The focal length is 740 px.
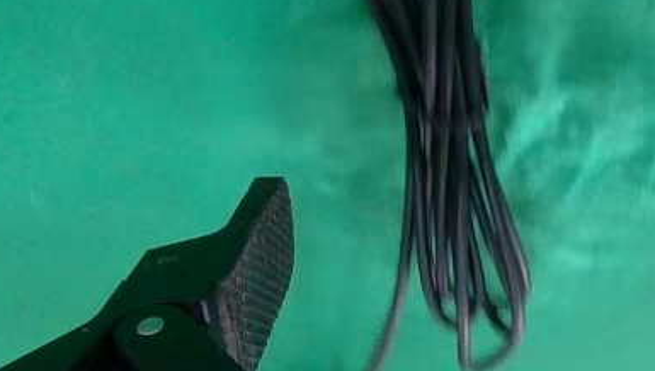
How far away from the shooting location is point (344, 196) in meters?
0.201

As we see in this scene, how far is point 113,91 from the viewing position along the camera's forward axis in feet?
0.638

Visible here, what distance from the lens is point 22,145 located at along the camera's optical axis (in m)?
0.202

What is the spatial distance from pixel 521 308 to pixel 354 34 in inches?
3.51

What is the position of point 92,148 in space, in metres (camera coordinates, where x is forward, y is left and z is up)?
(0.201, 0.057, 0.009)

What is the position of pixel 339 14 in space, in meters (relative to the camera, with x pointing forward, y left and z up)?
(0.182, -0.003, 0.042)

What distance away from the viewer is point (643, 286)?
0.208m

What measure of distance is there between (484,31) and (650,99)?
49 mm

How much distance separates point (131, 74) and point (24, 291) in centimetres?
6.9

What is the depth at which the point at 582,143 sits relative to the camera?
19.0cm

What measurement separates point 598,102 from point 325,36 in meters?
0.072

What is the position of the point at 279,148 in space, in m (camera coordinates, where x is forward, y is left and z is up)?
(0.197, 0.011, 0.010)

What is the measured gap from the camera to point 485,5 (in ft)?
0.583

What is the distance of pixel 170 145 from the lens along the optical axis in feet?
0.652

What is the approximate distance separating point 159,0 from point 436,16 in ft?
0.214

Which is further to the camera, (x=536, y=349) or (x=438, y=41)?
(x=536, y=349)

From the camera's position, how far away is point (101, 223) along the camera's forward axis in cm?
20.9

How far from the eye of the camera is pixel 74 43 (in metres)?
0.190
